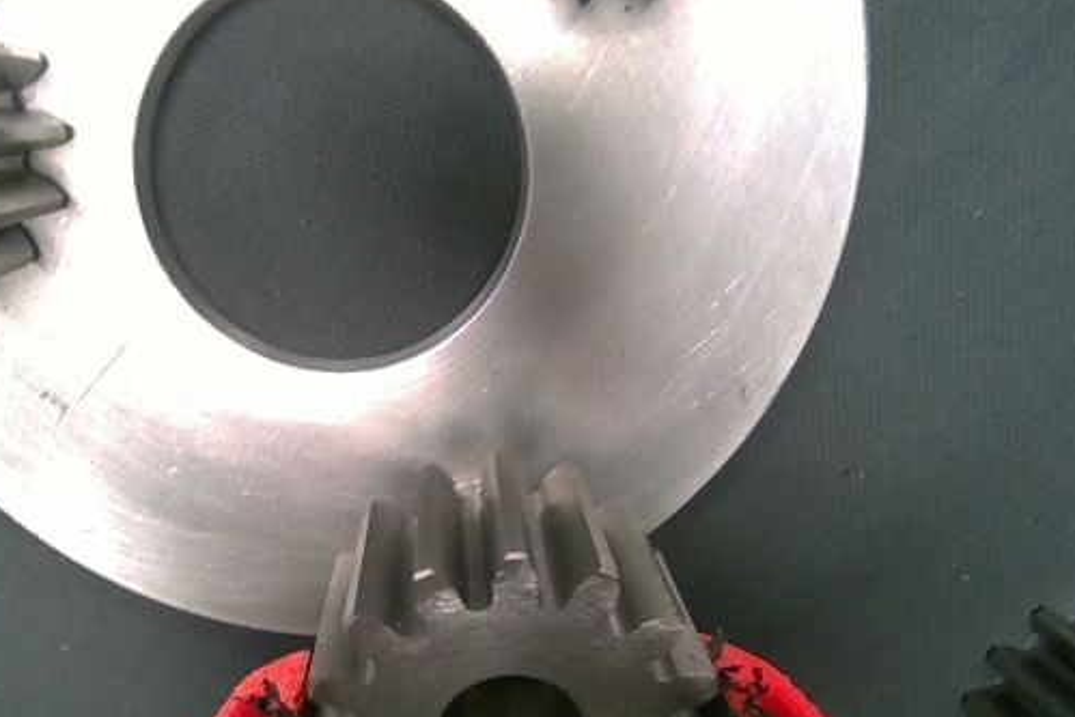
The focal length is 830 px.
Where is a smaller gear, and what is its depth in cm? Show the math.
Position in the image: (574, 670)
Edges: (310, 677), (708, 662)
Span in the image = sqrt((708 - 310)**2 + (677 - 662)**2) = 398 px
Actual span ~ 3.8 cm
Depth = focal length * actual span / span in the image = 830 * 3.8 / 398 = 7.9 cm
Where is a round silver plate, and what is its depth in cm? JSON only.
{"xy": [205, 470], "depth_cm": 12.1}
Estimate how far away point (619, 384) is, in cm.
11.7
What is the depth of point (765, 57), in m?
0.102
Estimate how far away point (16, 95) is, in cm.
9.9
